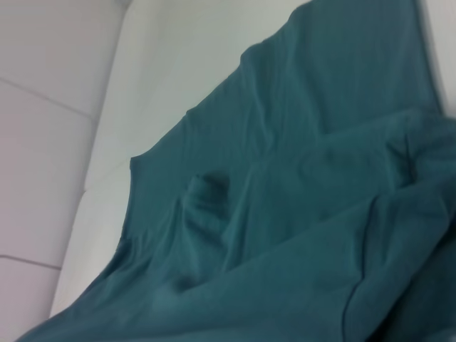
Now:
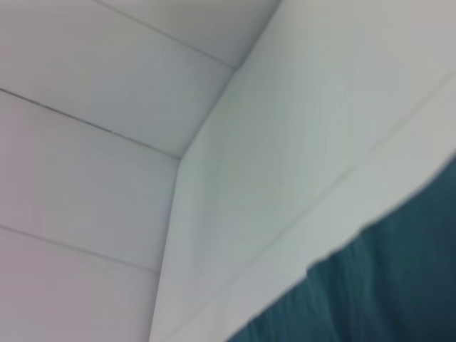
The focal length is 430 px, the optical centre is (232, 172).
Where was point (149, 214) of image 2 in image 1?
[91, 58]
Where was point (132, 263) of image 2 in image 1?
[70, 105]
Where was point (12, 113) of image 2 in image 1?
out of view
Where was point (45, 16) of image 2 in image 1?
out of view
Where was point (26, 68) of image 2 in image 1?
out of view
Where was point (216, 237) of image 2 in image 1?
[158, 81]
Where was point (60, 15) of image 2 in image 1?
out of view
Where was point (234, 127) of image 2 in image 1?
out of view
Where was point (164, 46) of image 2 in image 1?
out of view
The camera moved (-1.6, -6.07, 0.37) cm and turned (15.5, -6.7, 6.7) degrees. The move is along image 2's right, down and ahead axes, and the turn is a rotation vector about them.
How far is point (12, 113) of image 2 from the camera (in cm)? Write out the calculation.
Same point in image 1: out of view, so can't triangulate
Estimated depth ≈ 119.7 cm
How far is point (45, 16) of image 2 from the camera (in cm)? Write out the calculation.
Same point in image 1: out of view, so can't triangulate
Estimated depth ≈ 103.1 cm
